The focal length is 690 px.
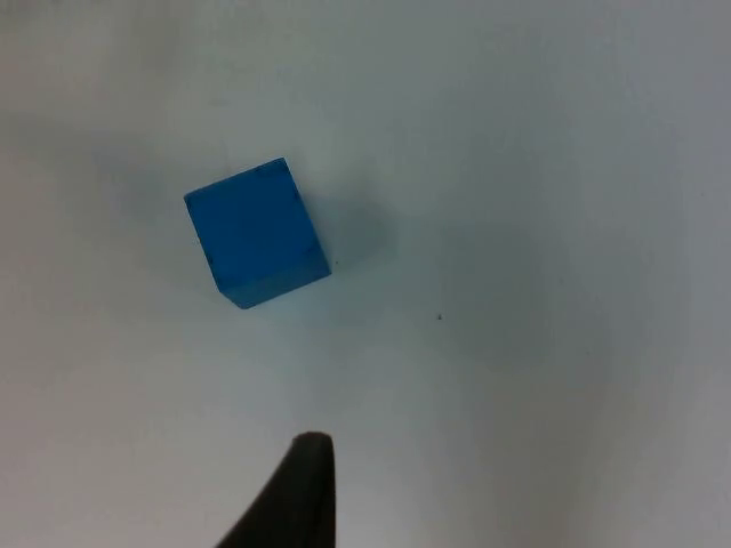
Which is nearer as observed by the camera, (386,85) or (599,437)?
(599,437)

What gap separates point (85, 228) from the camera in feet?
1.216

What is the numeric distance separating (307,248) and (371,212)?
67mm

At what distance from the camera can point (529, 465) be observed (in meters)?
0.334

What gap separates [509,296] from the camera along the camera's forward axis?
0.352m

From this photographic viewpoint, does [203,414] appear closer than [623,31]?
Yes

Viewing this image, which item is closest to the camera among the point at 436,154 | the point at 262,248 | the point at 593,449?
the point at 262,248

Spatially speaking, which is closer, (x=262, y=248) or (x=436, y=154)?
(x=262, y=248)

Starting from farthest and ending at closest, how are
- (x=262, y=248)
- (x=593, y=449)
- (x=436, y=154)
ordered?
1. (x=436, y=154)
2. (x=593, y=449)
3. (x=262, y=248)

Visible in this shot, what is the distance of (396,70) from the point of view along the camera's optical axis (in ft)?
1.254

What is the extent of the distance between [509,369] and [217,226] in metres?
0.157

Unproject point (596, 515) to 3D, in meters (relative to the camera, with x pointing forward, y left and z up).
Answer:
(0.328, -0.109, -0.104)

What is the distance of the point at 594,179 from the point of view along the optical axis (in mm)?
363

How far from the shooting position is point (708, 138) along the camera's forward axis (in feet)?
1.198

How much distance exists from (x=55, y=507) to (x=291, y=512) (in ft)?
0.982

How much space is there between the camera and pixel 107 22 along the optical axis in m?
0.397

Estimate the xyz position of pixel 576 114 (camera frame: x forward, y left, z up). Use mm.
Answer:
(372, -112, 95)

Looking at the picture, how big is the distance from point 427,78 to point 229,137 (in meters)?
0.113

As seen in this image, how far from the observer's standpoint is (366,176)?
1.214ft

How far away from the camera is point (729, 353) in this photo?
34.1 centimetres

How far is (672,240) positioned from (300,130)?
0.201 m

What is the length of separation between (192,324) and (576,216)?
205 millimetres

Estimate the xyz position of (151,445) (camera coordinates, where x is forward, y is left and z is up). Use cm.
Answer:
(34.5, 10.5, -7.5)
